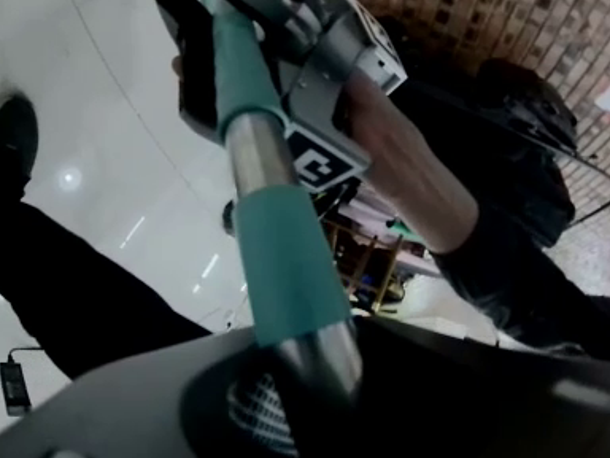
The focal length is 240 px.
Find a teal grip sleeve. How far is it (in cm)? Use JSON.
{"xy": [297, 296], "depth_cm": 8.3}
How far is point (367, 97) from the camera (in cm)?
16.9
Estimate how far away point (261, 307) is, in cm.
8.3
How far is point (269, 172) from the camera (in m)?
0.099
